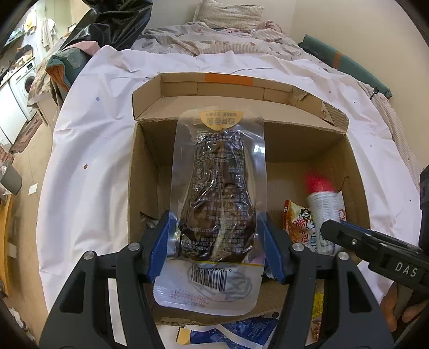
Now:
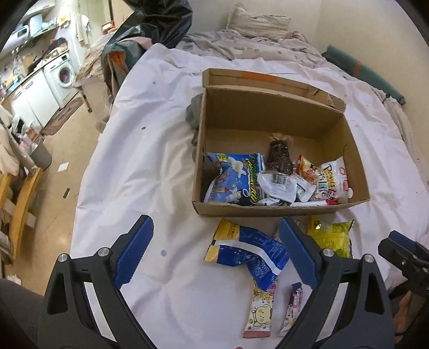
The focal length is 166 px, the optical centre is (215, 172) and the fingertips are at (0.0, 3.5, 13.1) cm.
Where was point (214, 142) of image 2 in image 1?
[168, 188]
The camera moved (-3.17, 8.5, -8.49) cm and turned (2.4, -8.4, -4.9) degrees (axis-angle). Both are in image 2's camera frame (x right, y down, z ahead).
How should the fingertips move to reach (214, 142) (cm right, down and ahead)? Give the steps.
Same point in image 1: (168, 188)
Lens distortion: small
Without the rotation = (168, 188) rotated by (-2.4, 8.4, 4.9) degrees = (192, 192)
Shift in y = 192 − 142 = 50 px
Pixels from centre = 192 − 172 = 20 px
Depth = (focal length × move down − pixels from centre × move ahead) ÷ shift = (166 × 8.5 − 20 × (-8.49)) ÷ 50 = (1411 − (-169.8)) ÷ 50 = 1580.8 ÷ 50 = 31.6 cm
Right of the camera = (x − centre x) × depth ÷ focal length = (214 − 215) × 31.6 ÷ 166 = -0.2 cm
Down from the camera = (y − centre y) × depth ÷ focal length = (142 − 172) × 31.6 ÷ 166 = -5.7 cm
From the fingertips = (right, down, depth) − fingertips = (-0.2, -5.7, 31.6) − (0.0, 3.5, 13.1) = (-0.2, -9.2, 18.5) cm
Would closing now pinch that exact spot? no
